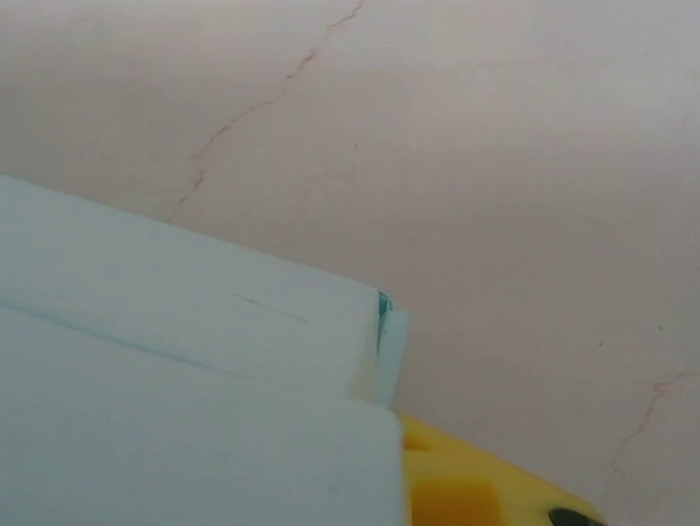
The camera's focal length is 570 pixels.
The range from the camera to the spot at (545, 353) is 179 millimetres.
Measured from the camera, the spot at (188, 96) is 206 millimetres away.
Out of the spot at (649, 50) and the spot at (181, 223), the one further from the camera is the spot at (649, 50).
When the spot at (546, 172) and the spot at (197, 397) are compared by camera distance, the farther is the spot at (546, 172).
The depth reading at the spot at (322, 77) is 211 millimetres.
